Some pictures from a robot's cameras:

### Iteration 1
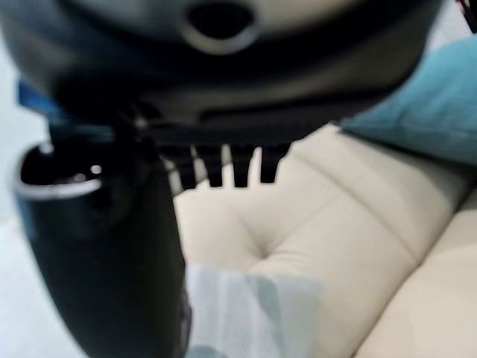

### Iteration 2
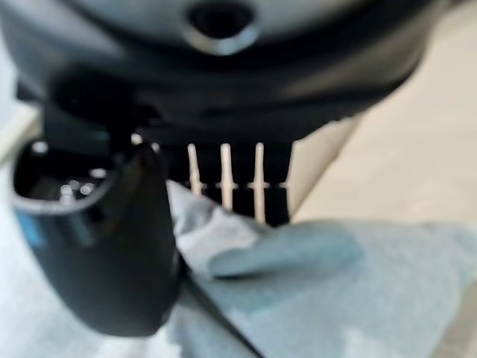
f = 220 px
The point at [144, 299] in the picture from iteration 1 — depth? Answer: Close to 8.0 cm.
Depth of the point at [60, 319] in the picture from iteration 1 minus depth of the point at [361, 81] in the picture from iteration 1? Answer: Looks like 2.5 cm.
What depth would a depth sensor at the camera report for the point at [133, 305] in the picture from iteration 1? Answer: Close to 7.9 cm.
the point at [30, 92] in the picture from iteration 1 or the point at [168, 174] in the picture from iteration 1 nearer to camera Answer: It's the point at [30, 92] in the picture from iteration 1.
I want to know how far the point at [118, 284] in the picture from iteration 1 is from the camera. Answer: The depth is 6.8 cm.
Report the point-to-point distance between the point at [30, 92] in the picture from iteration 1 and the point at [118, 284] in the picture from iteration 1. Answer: ~5.5 cm
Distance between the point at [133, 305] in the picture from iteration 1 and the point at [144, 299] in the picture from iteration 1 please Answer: I get 0.4 cm.
